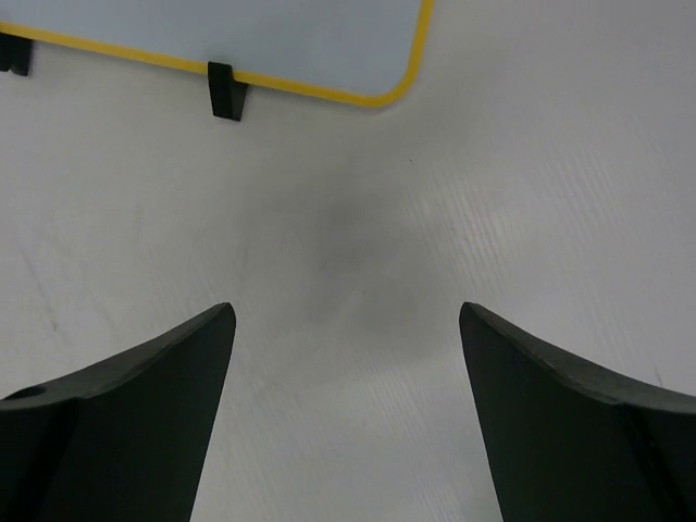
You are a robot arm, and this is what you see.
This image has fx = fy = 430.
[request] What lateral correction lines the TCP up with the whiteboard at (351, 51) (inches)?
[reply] right by 0.1 in
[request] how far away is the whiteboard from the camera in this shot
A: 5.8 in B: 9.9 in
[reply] B
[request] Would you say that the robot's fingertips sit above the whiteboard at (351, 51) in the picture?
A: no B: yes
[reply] A
